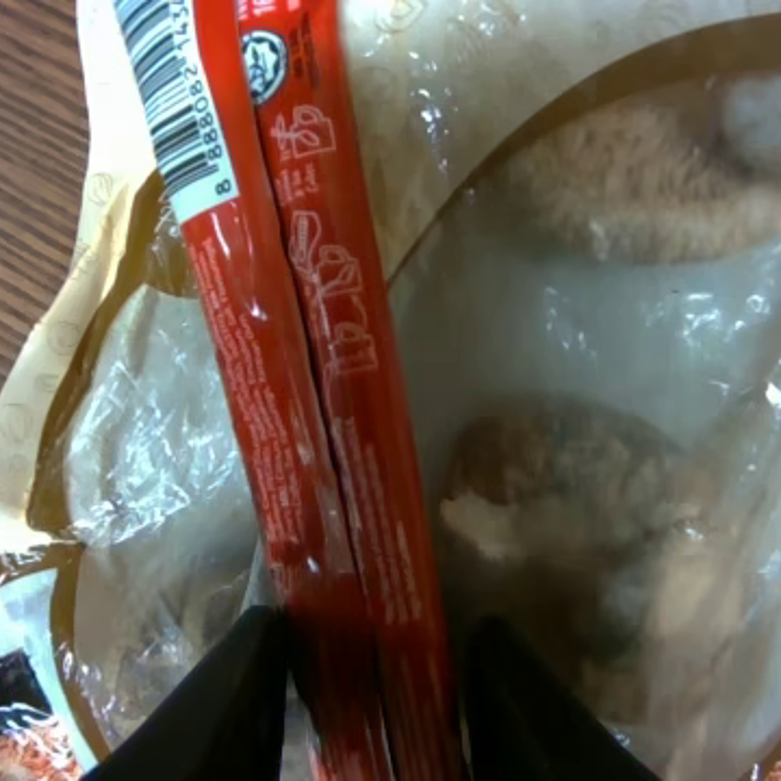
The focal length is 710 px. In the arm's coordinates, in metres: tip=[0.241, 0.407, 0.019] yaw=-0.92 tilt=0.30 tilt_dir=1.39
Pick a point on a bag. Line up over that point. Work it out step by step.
Bag: pixel (723, 202)
Spot straight below the gripper: (380, 645)
Error right in the picture: about 0.039 m
Error up in the picture: about 0.058 m
Picture right, in the arm's axes = (cos(yaw), sin(yaw)) = (cos(-0.92), sin(-0.92)) = (0.606, -0.796)
Picture up, in the arm's axes = (-sin(yaw), cos(yaw)) = (0.796, 0.606)
Move = error right * picture right + error up * picture up = 0.039 * (0.606, -0.796) + 0.058 * (0.796, 0.606) = (0.070, 0.004) m
Target = tip + move = (0.241, 0.407) + (0.070, 0.004) = (0.311, 0.411) m
Distance to move = sqrt(0.070^2 + 0.004^2) = 0.070 m
Already lined up (within 0.02 m)? 0.070 >= 0.02, so no
